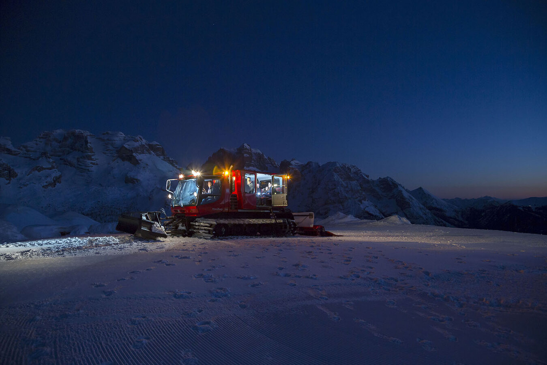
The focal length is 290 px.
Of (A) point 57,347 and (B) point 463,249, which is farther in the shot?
(B) point 463,249

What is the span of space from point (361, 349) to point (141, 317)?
2.19 m

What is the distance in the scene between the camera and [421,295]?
3787mm

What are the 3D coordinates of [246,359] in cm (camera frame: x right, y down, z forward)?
(-21, 139, 226)

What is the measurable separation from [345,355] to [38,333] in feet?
8.96

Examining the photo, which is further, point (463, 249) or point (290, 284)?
point (463, 249)

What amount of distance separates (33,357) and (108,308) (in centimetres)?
100

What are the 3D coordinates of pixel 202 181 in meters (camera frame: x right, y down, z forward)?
(-2.89, -0.04, 11.70)

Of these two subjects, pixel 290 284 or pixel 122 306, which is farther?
pixel 290 284

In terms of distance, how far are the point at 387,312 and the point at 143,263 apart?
182 inches

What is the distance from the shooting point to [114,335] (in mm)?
2584

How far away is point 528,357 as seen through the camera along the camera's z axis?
2305mm

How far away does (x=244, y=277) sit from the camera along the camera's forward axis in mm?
4641

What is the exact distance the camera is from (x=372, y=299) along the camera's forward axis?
3609 millimetres

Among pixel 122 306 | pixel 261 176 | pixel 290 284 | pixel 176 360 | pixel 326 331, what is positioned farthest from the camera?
pixel 261 176

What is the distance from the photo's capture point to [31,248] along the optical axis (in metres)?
8.20

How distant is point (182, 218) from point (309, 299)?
9942 millimetres

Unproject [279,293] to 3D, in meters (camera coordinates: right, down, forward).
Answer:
(0.08, 1.46, 3.77)

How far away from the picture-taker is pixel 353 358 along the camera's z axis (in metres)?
2.28

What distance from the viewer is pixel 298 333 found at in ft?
8.71

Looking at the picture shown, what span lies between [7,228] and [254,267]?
2054 cm

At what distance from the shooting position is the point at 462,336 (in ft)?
8.68

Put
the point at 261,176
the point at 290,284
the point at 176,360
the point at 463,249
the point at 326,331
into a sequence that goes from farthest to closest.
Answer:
the point at 261,176 → the point at 463,249 → the point at 290,284 → the point at 326,331 → the point at 176,360
